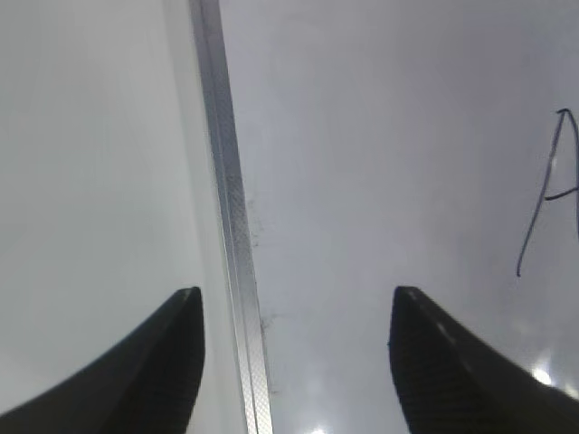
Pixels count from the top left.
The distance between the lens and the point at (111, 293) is 28cm.
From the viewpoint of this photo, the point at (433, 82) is 30cm away.
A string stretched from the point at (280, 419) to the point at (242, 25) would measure 26cm.
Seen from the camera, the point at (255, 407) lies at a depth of 30cm.
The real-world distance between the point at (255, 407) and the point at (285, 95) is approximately 21cm.
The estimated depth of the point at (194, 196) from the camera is 29cm.
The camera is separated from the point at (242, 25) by 28cm.
